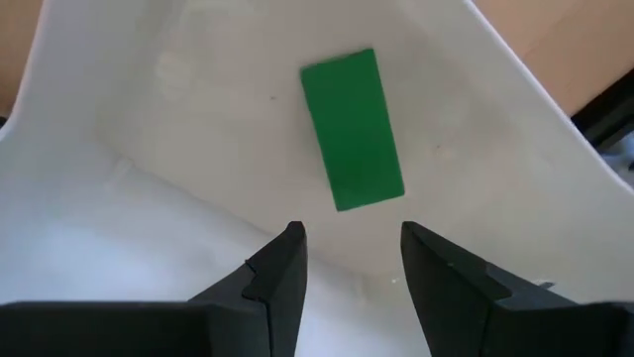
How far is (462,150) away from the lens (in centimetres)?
15.0

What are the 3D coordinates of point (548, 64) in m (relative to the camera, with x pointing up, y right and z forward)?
(0.050, 0.099, 0.137)

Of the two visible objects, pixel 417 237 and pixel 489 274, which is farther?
pixel 417 237

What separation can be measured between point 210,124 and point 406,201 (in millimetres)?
102

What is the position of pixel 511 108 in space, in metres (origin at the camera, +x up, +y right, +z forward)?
(0.032, 0.084, 0.139)

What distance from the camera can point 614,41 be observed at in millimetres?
134

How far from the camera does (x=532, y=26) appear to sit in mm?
127

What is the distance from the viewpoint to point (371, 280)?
0.621 ft

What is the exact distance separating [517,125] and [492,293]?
11.1 cm

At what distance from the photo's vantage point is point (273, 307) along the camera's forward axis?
0.199 ft

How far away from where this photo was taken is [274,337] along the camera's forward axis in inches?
2.47

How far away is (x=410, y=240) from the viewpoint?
9.2 centimetres

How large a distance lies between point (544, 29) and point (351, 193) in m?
0.10

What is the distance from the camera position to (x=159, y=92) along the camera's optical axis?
12.7cm

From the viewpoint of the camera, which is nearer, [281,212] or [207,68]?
[207,68]

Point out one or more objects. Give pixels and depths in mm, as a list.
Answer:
- white bin [178,149]: 139 mm

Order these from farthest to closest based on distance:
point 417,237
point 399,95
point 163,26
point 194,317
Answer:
point 399,95, point 163,26, point 417,237, point 194,317

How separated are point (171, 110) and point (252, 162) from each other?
1.54 inches
